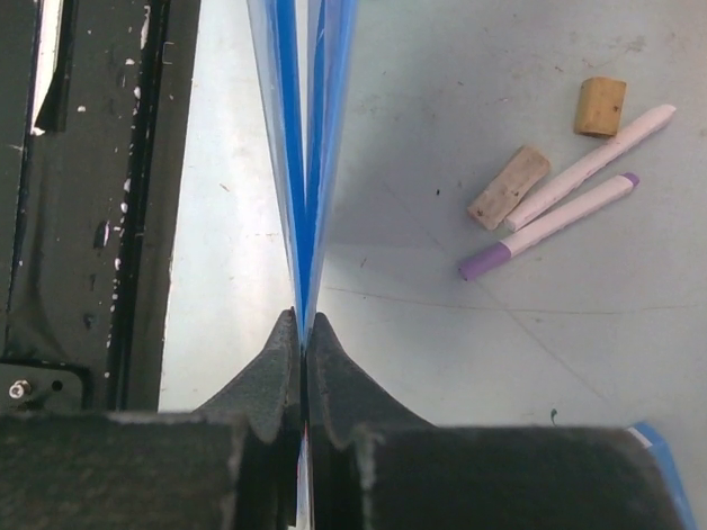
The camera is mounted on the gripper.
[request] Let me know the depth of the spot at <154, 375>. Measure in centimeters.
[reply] 28.7
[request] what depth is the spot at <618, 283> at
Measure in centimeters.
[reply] 32.5
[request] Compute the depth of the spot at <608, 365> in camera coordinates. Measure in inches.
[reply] 12.9
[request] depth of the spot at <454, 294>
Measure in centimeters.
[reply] 30.9
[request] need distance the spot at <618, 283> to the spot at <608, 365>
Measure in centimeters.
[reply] 5.4
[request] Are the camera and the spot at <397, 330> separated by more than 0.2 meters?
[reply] yes
